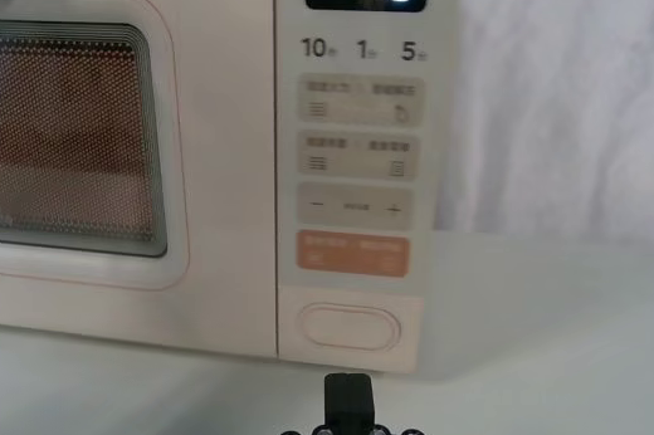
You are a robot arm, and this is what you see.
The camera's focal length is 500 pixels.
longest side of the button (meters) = 0.05
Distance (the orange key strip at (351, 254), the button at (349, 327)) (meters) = 0.05
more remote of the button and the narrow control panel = button
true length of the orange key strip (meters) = 0.06
